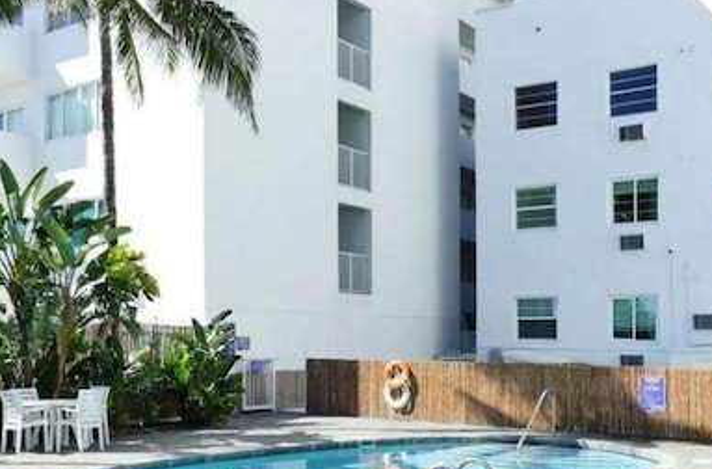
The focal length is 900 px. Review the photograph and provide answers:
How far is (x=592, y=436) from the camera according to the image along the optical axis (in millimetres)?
17207

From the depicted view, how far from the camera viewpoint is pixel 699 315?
23.6m

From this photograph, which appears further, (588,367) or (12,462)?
(588,367)

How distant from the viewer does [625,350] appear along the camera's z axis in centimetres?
2463

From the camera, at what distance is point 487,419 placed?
62.7 ft

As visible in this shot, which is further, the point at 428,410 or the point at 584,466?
the point at 428,410

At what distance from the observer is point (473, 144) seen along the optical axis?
106 ft

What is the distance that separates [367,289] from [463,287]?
622 cm

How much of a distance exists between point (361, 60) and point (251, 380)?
34.1ft

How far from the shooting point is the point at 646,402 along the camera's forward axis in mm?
17130

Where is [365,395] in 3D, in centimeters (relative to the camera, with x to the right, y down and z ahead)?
(22, 376, 2087)

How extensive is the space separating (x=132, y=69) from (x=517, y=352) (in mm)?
13597

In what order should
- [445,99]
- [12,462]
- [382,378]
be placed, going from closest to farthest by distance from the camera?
[12,462]
[382,378]
[445,99]

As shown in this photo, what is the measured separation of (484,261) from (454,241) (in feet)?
9.38

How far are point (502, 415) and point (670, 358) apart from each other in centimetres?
689

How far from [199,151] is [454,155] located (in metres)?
11.4

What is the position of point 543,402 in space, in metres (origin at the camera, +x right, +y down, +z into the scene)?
(3.83, 3.44, 18.35)

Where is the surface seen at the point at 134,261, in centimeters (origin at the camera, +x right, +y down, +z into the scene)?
(-412, 50, 1665)

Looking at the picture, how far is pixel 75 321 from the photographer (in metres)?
16.0

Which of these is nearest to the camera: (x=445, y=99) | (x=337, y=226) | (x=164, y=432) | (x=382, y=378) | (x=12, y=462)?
(x=12, y=462)

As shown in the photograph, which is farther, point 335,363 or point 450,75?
point 450,75

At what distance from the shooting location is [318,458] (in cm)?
1554

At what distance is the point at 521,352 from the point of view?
86.1ft
